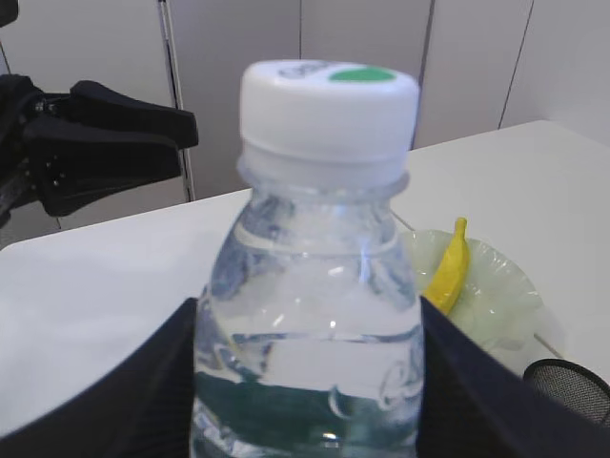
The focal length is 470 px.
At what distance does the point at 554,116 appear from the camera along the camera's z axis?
1.199 metres

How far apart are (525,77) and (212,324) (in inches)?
53.55

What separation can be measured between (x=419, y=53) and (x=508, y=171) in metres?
0.763

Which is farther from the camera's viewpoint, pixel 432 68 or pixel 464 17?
pixel 432 68

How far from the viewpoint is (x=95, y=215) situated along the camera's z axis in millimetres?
1377

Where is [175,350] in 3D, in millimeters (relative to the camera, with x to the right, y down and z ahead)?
(-25, 27, 90)

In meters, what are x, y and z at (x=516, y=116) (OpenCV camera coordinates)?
(0.591, -0.266, 1.334)

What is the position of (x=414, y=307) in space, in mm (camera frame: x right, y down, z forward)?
(23, 21, 103)

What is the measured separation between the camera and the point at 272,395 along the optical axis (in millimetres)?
93

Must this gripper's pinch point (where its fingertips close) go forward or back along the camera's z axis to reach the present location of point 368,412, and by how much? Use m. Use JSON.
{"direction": "back", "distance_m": 0.025}

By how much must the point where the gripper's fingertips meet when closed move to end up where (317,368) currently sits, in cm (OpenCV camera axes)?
(0.3, 0.6, -2.6)

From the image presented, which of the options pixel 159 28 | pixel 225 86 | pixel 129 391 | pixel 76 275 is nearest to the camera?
pixel 129 391

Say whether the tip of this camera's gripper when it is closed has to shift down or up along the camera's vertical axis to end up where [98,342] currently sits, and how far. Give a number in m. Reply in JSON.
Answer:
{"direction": "down", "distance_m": 0.135}

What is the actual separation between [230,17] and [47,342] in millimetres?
1004

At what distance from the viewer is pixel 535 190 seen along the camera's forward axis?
892 mm

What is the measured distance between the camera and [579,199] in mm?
867

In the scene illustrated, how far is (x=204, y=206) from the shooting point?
32.60 inches

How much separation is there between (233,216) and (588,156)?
0.769 m

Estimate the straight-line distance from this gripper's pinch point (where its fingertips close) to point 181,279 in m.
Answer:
0.582

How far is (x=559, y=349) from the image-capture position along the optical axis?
22.81 inches

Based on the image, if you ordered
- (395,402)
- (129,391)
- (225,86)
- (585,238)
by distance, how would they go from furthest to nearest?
(225,86) > (585,238) > (395,402) > (129,391)

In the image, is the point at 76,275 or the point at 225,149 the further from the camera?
the point at 225,149

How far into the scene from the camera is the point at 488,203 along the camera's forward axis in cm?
85.3

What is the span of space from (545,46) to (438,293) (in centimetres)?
89.3

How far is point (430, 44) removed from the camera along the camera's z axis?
1.558 meters

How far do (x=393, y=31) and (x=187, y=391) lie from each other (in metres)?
1.557

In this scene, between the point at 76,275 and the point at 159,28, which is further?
the point at 159,28
